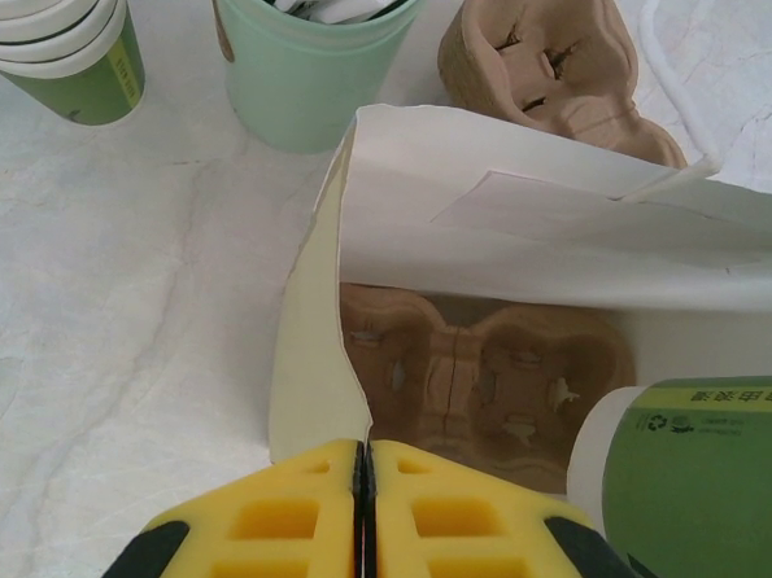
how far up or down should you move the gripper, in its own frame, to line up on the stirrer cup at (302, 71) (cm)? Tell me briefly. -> Approximately 5.3 centimetres up.
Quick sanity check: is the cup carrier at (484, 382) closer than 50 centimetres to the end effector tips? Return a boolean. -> true
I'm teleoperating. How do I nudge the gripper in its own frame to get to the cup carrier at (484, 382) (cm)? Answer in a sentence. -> It's 8.0 centimetres right, 13.5 centimetres down and 19.6 centimetres forward.
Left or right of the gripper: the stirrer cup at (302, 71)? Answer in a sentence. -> The answer is left.
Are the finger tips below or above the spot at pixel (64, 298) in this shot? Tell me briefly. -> In the shot, the finger tips are below the spot at pixel (64, 298).
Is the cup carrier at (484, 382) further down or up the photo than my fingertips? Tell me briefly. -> The cup carrier at (484, 382) is further up in the photo.
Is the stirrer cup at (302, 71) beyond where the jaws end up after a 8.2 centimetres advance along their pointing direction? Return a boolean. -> true
